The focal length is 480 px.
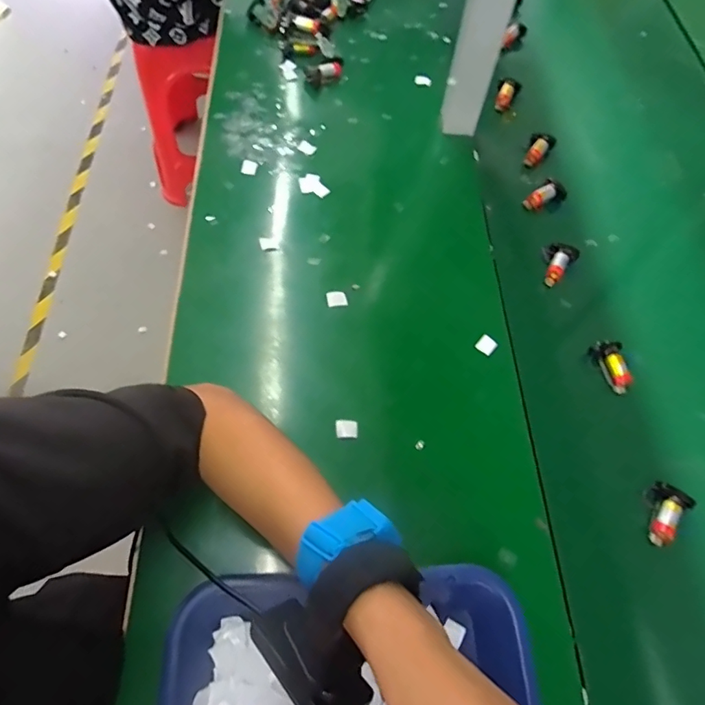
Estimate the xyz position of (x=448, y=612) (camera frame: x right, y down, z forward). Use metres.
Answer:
(0.075, 0.204, 0.374)

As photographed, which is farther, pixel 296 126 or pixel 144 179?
pixel 144 179

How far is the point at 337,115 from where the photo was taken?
63.3cm

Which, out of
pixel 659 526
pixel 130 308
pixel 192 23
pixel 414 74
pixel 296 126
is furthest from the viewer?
pixel 130 308

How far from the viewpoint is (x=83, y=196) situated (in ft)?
4.916

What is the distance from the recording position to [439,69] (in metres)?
0.695

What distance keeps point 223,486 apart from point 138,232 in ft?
4.375

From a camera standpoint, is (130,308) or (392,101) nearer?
(392,101)

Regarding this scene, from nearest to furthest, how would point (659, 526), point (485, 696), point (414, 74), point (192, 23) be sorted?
point (485, 696), point (659, 526), point (414, 74), point (192, 23)

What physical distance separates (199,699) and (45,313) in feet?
4.152

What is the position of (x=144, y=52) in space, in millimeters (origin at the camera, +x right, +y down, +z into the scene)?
(-488, -704, 1122)

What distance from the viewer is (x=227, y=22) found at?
699 millimetres

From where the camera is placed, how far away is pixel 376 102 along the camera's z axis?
2.134 ft

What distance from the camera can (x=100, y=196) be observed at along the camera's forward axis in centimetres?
149.9

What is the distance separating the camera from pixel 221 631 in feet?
1.139

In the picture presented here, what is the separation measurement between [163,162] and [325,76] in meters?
0.891

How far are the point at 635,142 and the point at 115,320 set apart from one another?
1.293m

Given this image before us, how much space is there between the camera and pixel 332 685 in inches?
9.42

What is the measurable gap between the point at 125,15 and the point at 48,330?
0.798 metres

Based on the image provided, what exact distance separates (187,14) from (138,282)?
2.273 ft

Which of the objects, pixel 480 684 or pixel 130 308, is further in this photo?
pixel 130 308

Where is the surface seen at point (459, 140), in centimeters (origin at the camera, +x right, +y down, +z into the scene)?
(13.9, -27.6, 62.2)

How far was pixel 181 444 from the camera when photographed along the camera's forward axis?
0.982 ft
